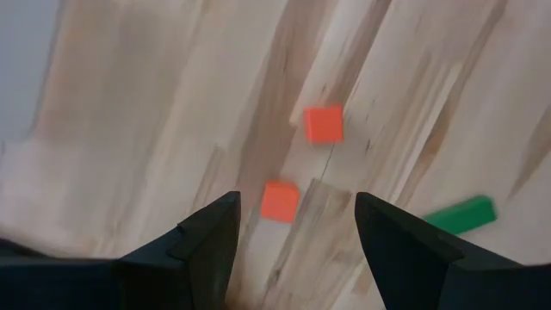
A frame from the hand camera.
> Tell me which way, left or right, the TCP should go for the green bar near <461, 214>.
Right
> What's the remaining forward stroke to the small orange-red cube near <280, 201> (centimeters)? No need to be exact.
13 cm
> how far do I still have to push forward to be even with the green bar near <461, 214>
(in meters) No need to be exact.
0.14 m
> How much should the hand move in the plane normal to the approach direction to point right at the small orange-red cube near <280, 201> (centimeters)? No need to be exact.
1 cm to the left, 7 cm down
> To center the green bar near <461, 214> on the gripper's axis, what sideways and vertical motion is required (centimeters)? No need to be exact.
17 cm to the right, 9 cm down
